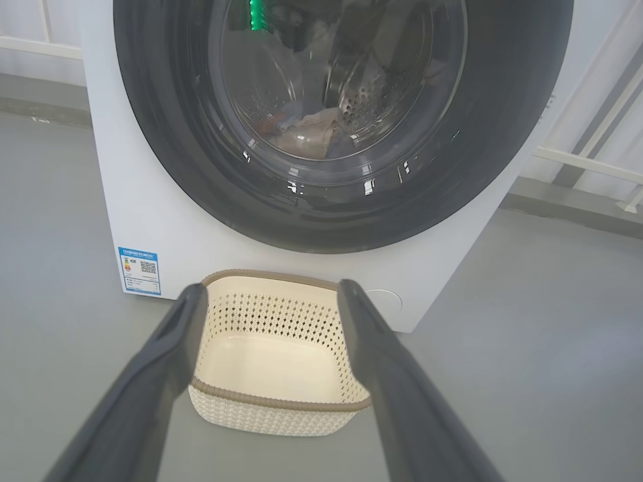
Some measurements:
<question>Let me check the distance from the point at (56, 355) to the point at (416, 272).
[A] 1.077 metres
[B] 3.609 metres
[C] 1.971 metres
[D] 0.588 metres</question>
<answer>D</answer>
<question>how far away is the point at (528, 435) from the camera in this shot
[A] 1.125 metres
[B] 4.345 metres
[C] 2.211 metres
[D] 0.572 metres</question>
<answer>D</answer>
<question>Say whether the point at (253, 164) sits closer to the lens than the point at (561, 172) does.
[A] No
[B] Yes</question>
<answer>B</answer>
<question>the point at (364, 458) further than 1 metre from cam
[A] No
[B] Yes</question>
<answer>A</answer>
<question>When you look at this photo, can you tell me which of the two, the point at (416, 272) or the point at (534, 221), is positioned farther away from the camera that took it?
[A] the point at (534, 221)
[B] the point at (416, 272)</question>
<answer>A</answer>
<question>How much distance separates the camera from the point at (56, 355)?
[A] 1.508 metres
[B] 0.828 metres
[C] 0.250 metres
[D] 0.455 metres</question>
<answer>D</answer>
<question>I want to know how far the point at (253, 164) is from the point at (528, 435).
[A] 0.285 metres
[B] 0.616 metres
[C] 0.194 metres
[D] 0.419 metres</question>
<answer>B</answer>
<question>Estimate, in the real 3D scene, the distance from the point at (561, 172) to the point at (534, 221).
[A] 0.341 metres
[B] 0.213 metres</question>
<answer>A</answer>
